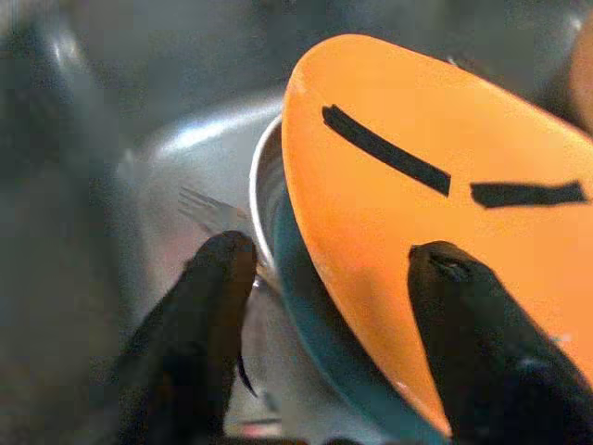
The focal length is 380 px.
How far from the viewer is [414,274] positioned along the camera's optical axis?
0.097 metres

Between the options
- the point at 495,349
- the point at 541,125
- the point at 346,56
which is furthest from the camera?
the point at 541,125

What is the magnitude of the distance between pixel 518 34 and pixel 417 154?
0.160 meters

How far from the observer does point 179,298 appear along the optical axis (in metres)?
0.071

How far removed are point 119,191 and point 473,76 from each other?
26.9cm

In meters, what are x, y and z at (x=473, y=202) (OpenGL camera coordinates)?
(0.091, 0.011, -0.196)

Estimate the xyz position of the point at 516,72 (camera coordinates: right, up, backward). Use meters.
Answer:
(0.165, 0.114, -0.282)

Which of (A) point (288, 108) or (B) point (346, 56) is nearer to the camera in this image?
(A) point (288, 108)

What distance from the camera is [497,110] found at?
248mm

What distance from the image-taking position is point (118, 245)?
0.857 feet

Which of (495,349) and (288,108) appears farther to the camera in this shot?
(288,108)

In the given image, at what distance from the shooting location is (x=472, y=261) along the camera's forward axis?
82 mm

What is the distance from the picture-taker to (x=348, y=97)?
0.645 ft

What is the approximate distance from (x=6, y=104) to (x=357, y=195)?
18.9 centimetres

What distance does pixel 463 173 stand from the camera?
0.206 m

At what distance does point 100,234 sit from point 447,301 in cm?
23.4

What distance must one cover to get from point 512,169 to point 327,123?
0.124 m

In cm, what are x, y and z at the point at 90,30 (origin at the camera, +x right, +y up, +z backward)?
(-13.9, 12.8, -24.5)

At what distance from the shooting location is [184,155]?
1.056ft

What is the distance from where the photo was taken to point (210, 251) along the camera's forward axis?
8.7 cm

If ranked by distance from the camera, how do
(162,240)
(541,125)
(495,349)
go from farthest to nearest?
(162,240) → (541,125) → (495,349)

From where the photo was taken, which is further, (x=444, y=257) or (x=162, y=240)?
(x=162, y=240)

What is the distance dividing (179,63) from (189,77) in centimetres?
1.4
